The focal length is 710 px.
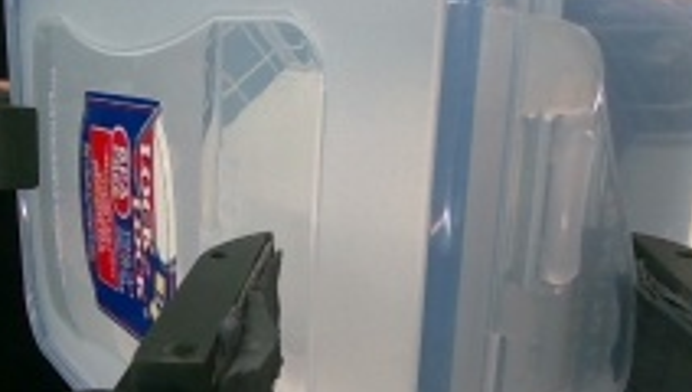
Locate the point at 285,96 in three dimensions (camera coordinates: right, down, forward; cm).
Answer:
(-0.8, -1.4, 10.3)

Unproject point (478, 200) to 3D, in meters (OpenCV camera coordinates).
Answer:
(0.014, 0.001, 0.073)

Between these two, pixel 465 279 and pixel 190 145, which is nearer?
pixel 465 279

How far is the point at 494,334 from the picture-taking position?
77mm

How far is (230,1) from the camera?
0.121m

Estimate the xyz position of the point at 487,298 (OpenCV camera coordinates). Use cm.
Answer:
(1.5, 1.1, 7.5)

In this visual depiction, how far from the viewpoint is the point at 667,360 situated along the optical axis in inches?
3.24

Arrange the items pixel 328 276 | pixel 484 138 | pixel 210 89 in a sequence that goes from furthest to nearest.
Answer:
pixel 210 89, pixel 328 276, pixel 484 138

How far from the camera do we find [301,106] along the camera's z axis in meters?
0.099

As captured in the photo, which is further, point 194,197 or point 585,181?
point 194,197

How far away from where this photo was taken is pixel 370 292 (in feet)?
0.288

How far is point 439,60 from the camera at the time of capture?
0.076 metres

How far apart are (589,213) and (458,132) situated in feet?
0.065

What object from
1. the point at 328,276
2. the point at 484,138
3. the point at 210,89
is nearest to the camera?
the point at 484,138

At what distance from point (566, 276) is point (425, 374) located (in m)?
0.019

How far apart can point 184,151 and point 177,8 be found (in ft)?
0.095

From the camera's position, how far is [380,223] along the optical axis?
0.086 meters

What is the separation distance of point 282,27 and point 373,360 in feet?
0.157

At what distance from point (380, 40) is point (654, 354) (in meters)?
0.051

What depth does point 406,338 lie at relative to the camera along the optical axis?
3.26 inches

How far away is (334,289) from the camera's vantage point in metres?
0.094
